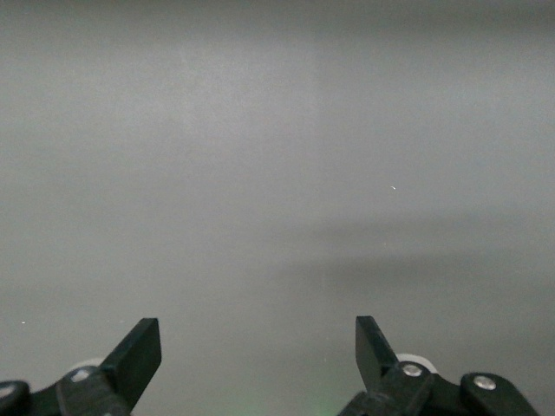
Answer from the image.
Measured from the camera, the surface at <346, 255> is 594 mm away.
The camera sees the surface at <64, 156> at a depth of 567 mm.
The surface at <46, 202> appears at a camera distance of 582 mm.
